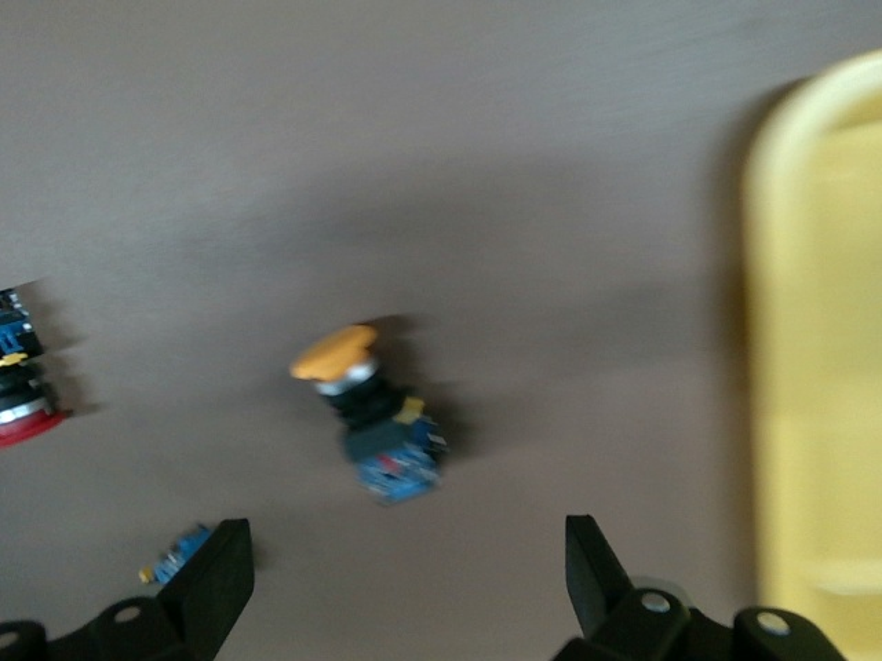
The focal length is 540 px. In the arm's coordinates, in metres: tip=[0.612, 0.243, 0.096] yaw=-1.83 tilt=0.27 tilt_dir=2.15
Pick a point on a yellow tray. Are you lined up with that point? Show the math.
Yellow tray: pixel (813, 185)
Going straight down, the gripper lands at: (457, 393)
Error right in the picture ≈ 0.138 m
Error up in the picture ≈ 0.097 m
Picture right, in the arm's axes = (cos(yaw), sin(yaw)) = (cos(-1.83), sin(-1.83)) = (-0.256, -0.967)
Picture up, in the arm's axes = (-sin(yaw), cos(yaw)) = (0.967, -0.256)
Move = error right · picture right + error up · picture up = 0.138 · (-0.256, -0.967) + 0.097 · (0.967, -0.256) = (0.058, -0.158) m
New position = tip + move = (0.612, 0.243) + (0.058, -0.158) = (0.670, 0.085) m
Distance to move = √(0.058² + (-0.158)²) = 0.168 m
Lined up (within 0.02 m)? 0.168 ≥ 0.02, so no
